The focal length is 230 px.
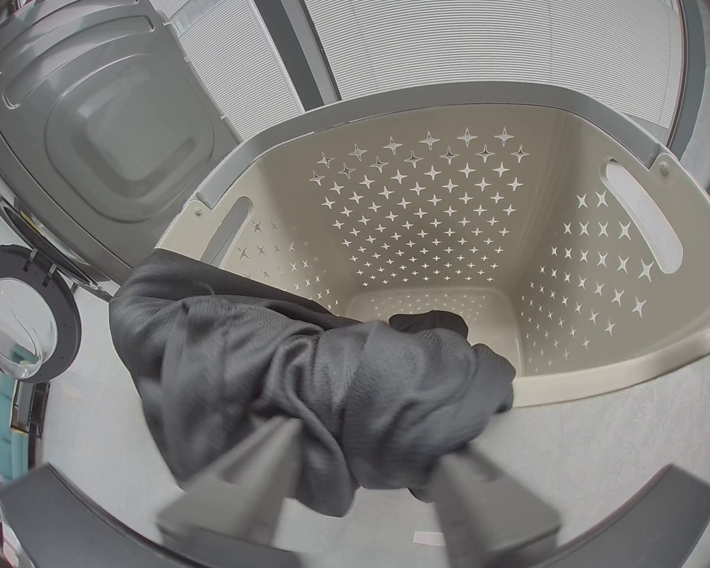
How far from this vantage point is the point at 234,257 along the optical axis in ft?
0.708

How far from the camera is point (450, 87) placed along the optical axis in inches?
6.45

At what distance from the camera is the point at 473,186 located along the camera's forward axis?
24.0cm

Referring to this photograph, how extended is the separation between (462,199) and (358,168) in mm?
135

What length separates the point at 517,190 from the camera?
0.737ft

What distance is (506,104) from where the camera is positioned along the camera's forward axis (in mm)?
157

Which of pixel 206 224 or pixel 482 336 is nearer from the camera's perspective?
pixel 206 224

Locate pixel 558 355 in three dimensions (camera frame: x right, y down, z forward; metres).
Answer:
(0.253, 0.088, 0.214)

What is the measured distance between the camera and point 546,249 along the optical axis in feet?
0.778

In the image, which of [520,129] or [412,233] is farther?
[412,233]

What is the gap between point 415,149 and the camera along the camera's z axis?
0.222 m

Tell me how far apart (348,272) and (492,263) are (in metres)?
0.248

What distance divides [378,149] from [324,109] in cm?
7.1

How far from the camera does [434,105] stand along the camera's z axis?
18.1 cm

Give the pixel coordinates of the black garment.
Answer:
(302, 381)

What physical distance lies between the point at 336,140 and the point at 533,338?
1.251 ft

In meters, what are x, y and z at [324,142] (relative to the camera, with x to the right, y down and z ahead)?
(-0.033, -0.158, 0.227)

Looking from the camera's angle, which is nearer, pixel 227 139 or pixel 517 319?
pixel 517 319
